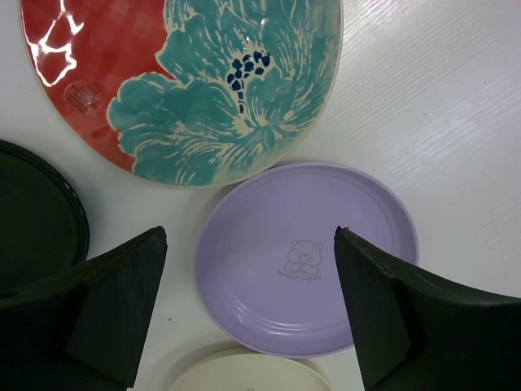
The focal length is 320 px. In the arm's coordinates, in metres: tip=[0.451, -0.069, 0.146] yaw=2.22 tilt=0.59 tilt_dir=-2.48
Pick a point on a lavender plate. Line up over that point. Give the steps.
Lavender plate: pixel (269, 284)
Where the gripper would land: (255, 181)
Offset right in the picture: about 0.011 m
Offset up in the picture: about -0.113 m
Picture right, in the arm's axes = (cos(yaw), sin(yaw)) = (cos(2.22), sin(2.22)) = (-0.605, 0.797)
Picture up, in the arm's axes = (-sin(yaw), cos(yaw)) = (-0.797, -0.605)
Move = offset right * picture right + offset up * picture up = 0.011 * (-0.605, 0.797) + (-0.113) * (-0.797, -0.605) = (0.083, 0.077) m
New position = tip + move = (0.451, -0.069) + (0.083, 0.077) = (0.534, 0.008) m
Distance to move = sqrt(0.083^2 + 0.077^2) = 0.113 m
Lined up already (within 0.02 m)? 0.113 >= 0.02, so no
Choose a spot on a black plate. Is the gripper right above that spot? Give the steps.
Black plate: pixel (44, 224)
Where the gripper would land: (255, 181)
Offset right in the picture: about -0.185 m
Offset up in the picture: about -0.040 m
Picture right, in the arm's axes = (cos(yaw), sin(yaw)) = (cos(2.22), sin(2.22)) = (-0.605, 0.797)
Picture up, in the arm's axes = (-sin(yaw), cos(yaw)) = (-0.797, -0.605)
Move = offset right * picture right + offset up * picture up = -0.185 * (-0.605, 0.797) + (-0.040) * (-0.797, -0.605) = (0.144, -0.123) m
New position = tip + move = (0.451, -0.069) + (0.144, -0.123) = (0.595, -0.192) m
Distance to move = sqrt(0.144^2 + (-0.123)^2) = 0.189 m
Lined up (within 0.02 m)? 0.189 >= 0.02, so no
